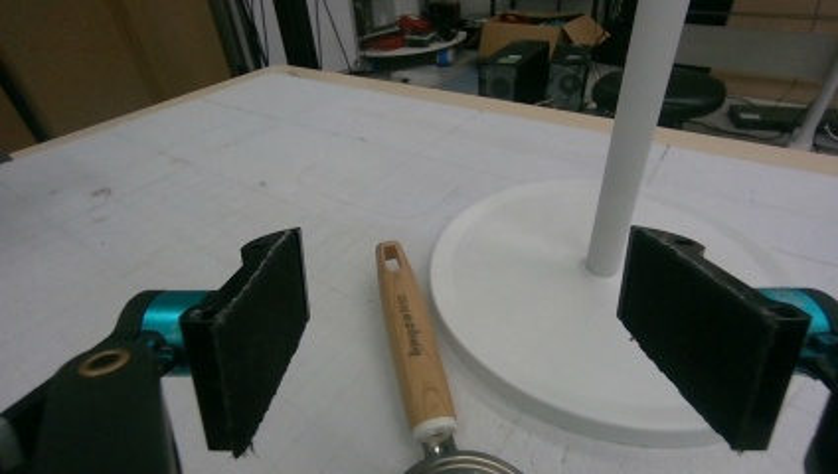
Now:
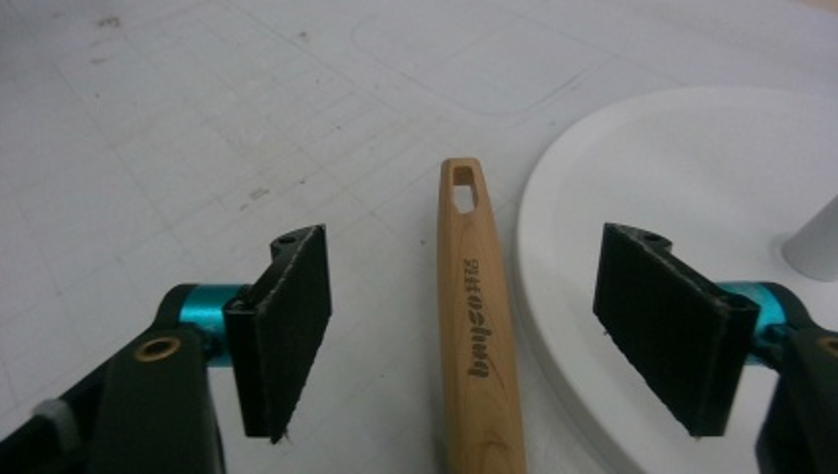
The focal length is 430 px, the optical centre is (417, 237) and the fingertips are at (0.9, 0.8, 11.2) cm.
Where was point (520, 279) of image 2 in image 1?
[437, 310]
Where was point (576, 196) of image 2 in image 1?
[465, 256]
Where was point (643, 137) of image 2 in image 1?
[502, 217]
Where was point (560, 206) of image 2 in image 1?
[455, 263]
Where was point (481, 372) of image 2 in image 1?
[417, 353]
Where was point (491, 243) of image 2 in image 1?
[413, 286]
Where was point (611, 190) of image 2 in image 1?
[486, 249]
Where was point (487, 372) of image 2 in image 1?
[420, 353]
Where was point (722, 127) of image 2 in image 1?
[547, 205]
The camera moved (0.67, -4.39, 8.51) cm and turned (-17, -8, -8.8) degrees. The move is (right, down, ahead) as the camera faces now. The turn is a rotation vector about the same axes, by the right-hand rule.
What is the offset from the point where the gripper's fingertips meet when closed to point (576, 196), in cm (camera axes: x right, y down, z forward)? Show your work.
Same point in image 1: (465, 256)
Lens distortion: small
With the camera's turn undone = (465, 256) rotated by (17, 8, 8.8) degrees = (536, 138)
Shift in y = 138 − 196 = -58 px
Pixels from centre = 138 − 237 = -99 px
Depth = (focal length × move down − pixels from centre × move ahead) ÷ shift = (430 × (-4.39) − (-99) × 8.51) ÷ (-58) = (-1887.7 − (-842.49)) ÷ (-58) = -1045.21 ÷ (-58) = 18.0 cm
Right of the camera = (x − centre x) × depth ÷ focal length = (576 − 417) × 18.0 ÷ 430 = 6.7 cm
Down from the camera = (y − centre y) × depth ÷ focal length = (196 − 237) × 18.0 ÷ 430 = -1.7 cm
Offset = (right, down, depth) − fingertips = (6.7, -1.7, 18.0) − (0.9, 0.8, 11.2) = (5.8, -2.5, 6.8) cm
If I closed now, would that point be between the fingertips? no
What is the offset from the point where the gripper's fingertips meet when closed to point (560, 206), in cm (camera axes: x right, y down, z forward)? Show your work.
Same point in image 1: (455, 263)
Lens distortion: small
With the camera's turn undone = (455, 263) rotated by (17, 8, 8.8) degrees = (524, 144)
Shift in y = 144 − 206 = -62 px
Pixels from centre = 144 − 237 = -93 px
Depth = (focal length × move down − pixels from centre × move ahead) ÷ shift = (430 × (-4.39) − (-93) × 8.51) ÷ (-62) = (-1887.7 − (-791.43)) ÷ (-62) = -1096.27 ÷ (-62) = 17.7 cm
Right of the camera = (x − centre x) × depth ÷ focal length = (560 − 417) × 17.7 ÷ 430 = 5.9 cm
Down from the camera = (y − centre y) × depth ÷ focal length = (206 − 237) × 17.7 ÷ 430 = -1.3 cm
Offset = (right, down, depth) − fingertips = (5.9, -1.3, 17.7) − (0.9, 0.8, 11.2) = (5.0, -2.1, 6.5) cm
If I closed now, would that point be between the fingertips? no
